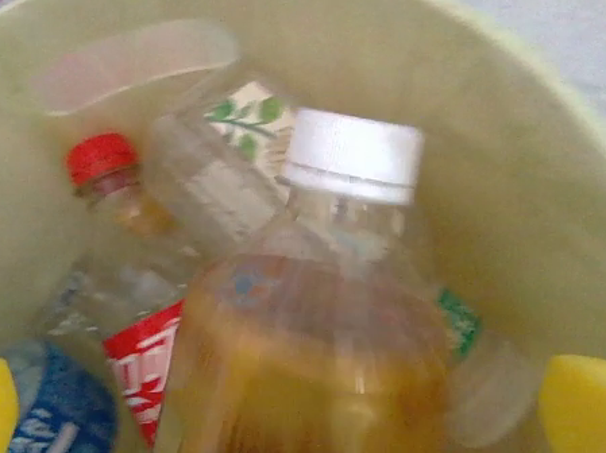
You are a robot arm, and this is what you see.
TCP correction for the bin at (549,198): right 7 cm, then up 1 cm
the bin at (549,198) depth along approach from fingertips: 5 cm
